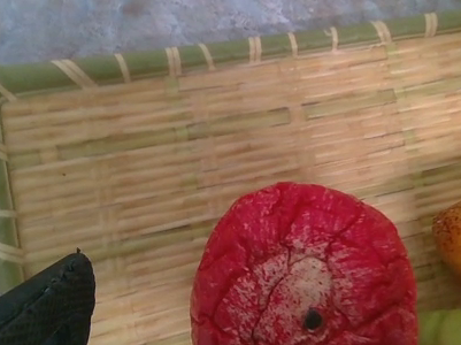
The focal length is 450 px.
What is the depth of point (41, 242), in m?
0.140
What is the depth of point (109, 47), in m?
0.166
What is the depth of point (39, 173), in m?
0.139
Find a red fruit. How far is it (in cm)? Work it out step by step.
Pixel: (304, 298)
Opposite edges: (193, 289), (415, 289)
Span in pixels = 415 − 193 = 222 px
Actual span ≈ 5.4 cm
Depth = focal length × actual span ÷ span in pixels = 450 × 5.4 ÷ 222 = 10.9 cm
